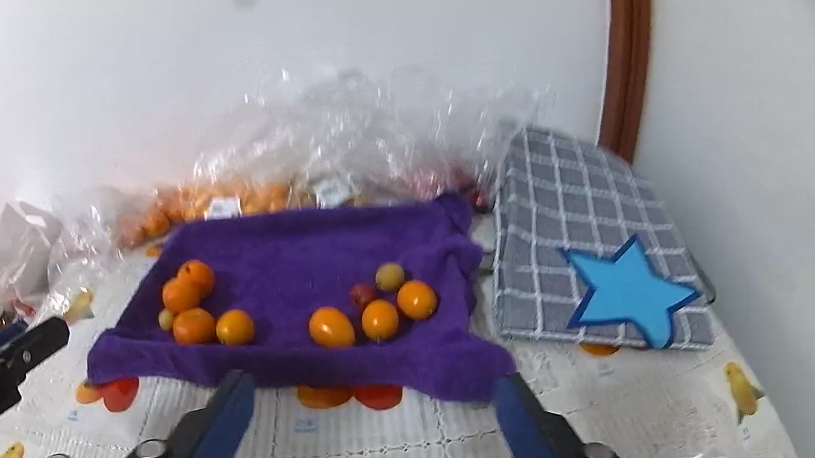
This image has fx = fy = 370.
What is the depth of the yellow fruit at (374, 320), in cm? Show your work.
Actual span ≈ 3.0 cm
Edges: (361, 320), (398, 320)
Apparent span = 398 − 361 = 37 px
Depth = focal length × actual span ÷ apparent span = 370 × 3.0 ÷ 37 = 30.0 cm
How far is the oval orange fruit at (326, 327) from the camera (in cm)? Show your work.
Actual span ≈ 3.7 cm
Edges: (309, 327), (353, 327)
Apparent span = 353 − 309 = 44 px
Depth = focal length × actual span ÷ apparent span = 370 × 3.7 ÷ 44 = 31.1 cm
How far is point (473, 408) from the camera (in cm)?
25.5
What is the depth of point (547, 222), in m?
0.374
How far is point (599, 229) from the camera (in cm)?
35.9
